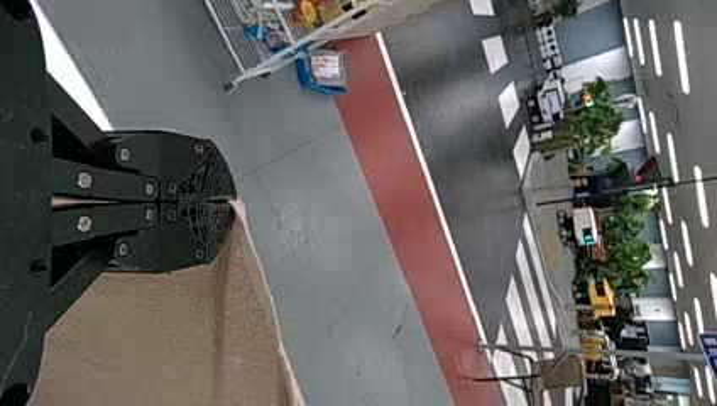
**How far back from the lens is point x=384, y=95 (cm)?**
That's 267.8 centimetres.

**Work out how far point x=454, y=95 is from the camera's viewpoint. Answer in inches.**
It's roughly 159.1 inches from the lens.

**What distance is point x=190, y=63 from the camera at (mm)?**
About 1390 millimetres.

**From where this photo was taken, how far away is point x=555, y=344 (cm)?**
Close to 571.7 centimetres.

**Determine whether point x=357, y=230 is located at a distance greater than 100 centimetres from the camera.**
yes

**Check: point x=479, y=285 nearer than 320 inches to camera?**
yes

